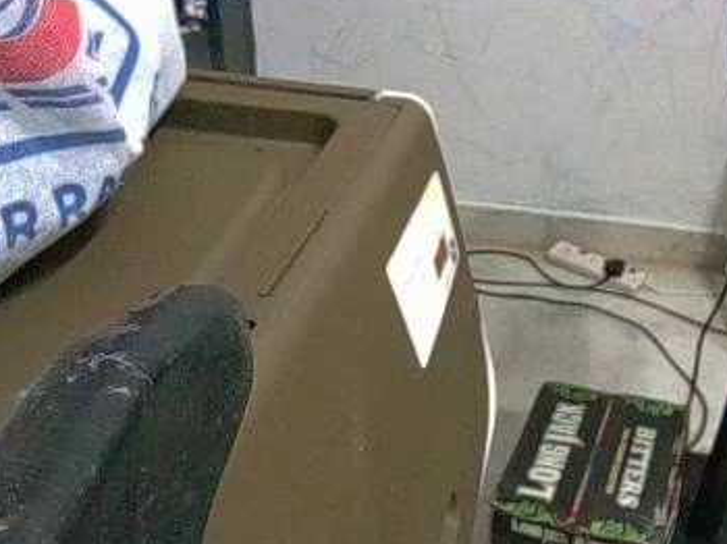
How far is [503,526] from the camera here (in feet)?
2.969

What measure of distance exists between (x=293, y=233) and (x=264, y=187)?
0.069 m

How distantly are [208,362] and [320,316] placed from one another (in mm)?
182

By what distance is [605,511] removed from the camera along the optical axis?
2.875 feet

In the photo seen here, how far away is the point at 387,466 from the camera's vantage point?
309mm

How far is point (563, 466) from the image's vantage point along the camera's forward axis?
934 mm

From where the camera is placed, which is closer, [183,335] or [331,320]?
[183,335]

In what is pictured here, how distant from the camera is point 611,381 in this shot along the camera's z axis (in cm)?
124.6

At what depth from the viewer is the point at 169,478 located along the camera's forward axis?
79mm

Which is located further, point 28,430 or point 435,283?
point 435,283

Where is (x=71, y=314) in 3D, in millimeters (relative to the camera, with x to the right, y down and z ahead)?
(-94, 14, 288)

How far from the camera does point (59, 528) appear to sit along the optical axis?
60mm

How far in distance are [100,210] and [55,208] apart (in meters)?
0.061

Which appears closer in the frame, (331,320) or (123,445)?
(123,445)

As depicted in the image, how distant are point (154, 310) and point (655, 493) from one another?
0.898 metres

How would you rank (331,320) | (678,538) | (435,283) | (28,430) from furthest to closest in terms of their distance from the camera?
(678,538), (435,283), (331,320), (28,430)

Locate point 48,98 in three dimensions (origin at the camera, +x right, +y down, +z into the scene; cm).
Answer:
(-9.5, -5.3, 27.0)

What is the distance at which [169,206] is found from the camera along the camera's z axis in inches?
13.75

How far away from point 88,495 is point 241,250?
23.6 cm

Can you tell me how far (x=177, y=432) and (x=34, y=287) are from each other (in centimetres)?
24.0

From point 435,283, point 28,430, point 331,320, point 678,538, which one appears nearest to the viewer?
point 28,430

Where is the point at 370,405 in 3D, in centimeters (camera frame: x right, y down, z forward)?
(0.3, 4.7, 29.9)

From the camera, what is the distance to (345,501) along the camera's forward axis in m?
0.274
